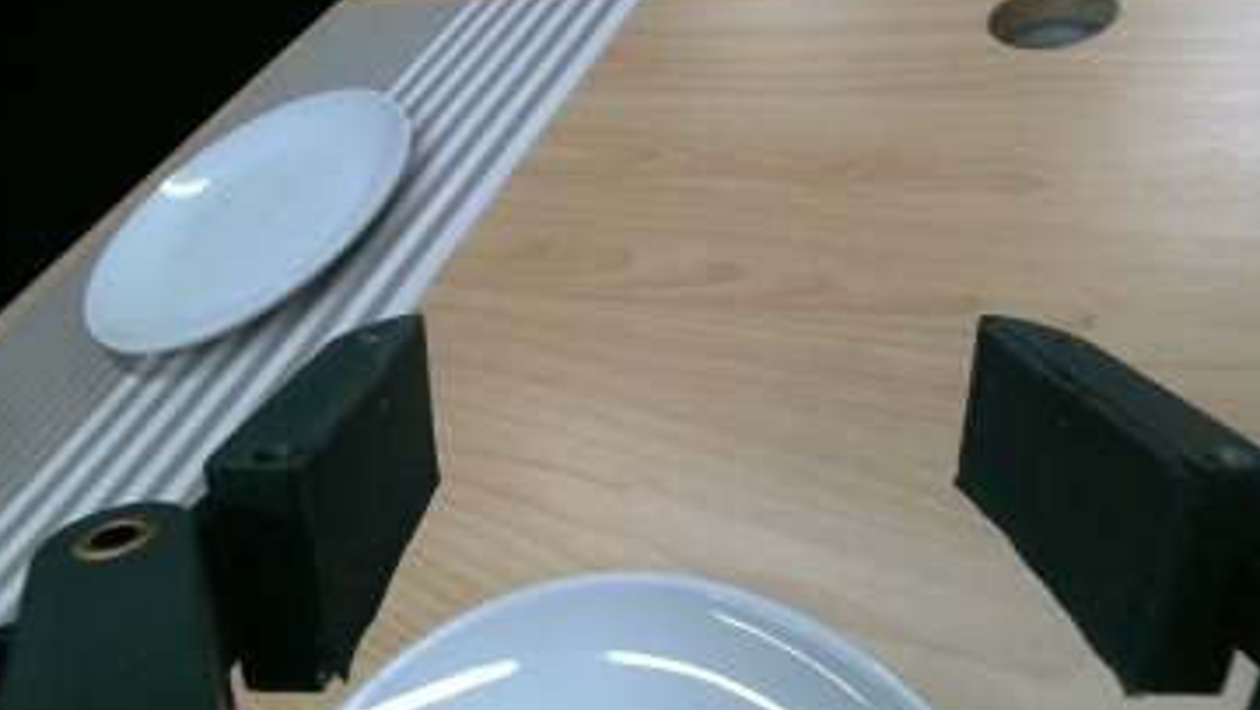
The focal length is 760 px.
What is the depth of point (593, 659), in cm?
20.2
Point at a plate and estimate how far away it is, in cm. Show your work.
Pixel: (243, 225)
Edges: (94, 336), (399, 107)
Size in pixels = √((399 - 94)² + (336 - 107)²) = 381 px
Actual size ≈ 20.1 cm
Distance = focal length × actual size / size in pixels = 760 × 20.1 / 381 = 40.1 cm
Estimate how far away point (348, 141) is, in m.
0.460
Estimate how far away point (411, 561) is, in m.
0.258
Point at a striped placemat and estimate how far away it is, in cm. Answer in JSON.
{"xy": [71, 428], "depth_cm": 37.9}
